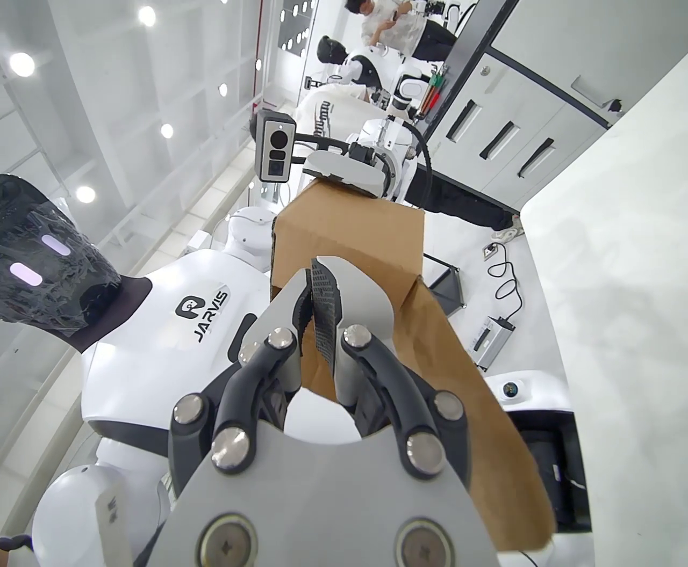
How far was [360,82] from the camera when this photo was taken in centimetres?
204.4

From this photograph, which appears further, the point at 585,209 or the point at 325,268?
the point at 585,209

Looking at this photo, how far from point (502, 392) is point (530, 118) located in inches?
33.03

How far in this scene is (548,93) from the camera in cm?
65.1

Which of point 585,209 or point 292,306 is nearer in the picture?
point 292,306

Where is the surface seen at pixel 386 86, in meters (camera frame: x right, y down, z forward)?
(0.418, -1.643, 2.150)

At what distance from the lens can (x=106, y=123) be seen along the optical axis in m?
3.325

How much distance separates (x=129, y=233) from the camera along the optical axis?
13.171 feet

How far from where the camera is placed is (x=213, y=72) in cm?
451.4

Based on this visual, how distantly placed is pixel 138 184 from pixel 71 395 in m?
3.165

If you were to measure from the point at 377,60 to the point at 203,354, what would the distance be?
2596mm

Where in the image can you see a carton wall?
(349,237)

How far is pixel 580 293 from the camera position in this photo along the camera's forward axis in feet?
1.311

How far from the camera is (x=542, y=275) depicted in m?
0.483

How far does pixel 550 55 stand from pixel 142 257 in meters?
5.312

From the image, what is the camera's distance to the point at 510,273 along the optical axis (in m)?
1.479

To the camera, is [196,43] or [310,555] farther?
[196,43]

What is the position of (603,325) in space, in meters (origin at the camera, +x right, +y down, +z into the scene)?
(0.383, 0.067, 0.349)
